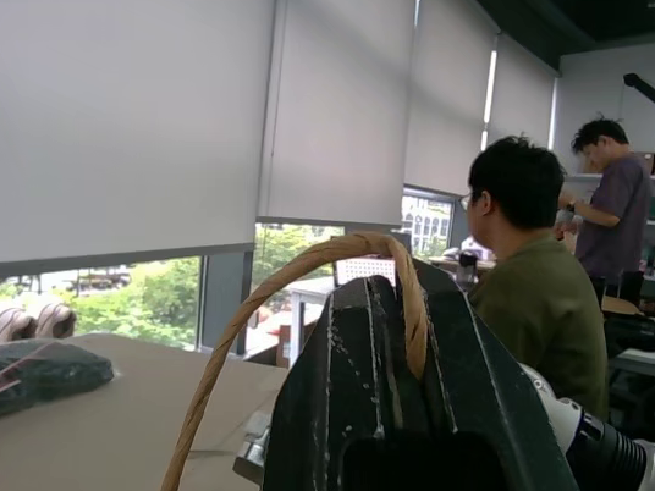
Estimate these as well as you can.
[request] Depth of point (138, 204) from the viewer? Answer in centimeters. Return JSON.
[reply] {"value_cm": 115.4}
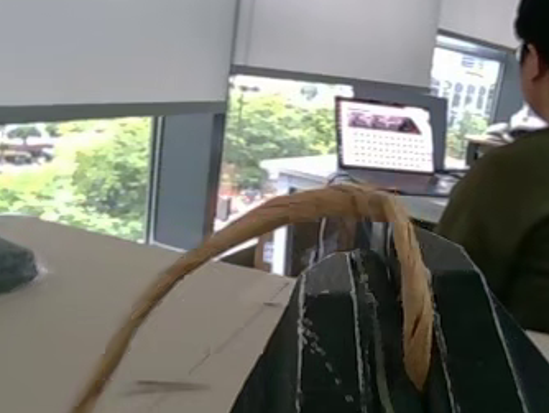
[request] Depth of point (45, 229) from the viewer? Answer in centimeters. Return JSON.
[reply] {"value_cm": 77.2}
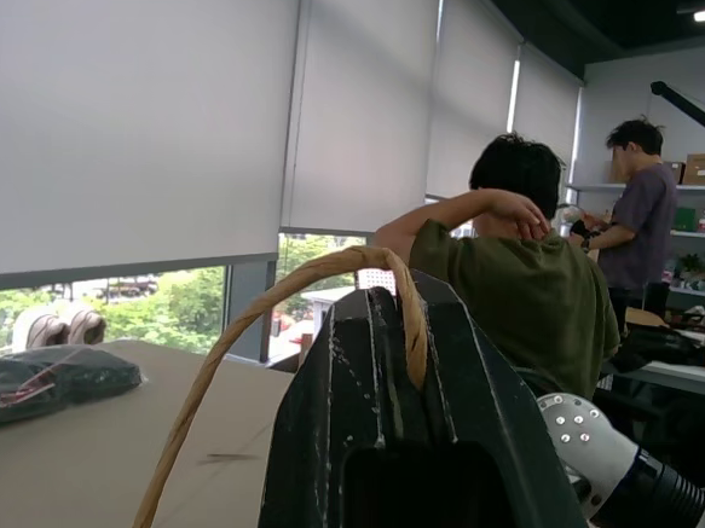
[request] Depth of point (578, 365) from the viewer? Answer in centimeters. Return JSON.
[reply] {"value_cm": 91.0}
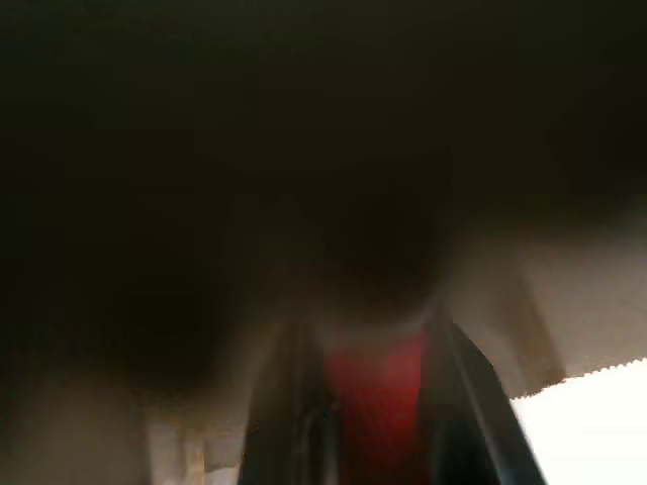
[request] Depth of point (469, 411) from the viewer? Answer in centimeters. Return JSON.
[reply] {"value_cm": 6.5}
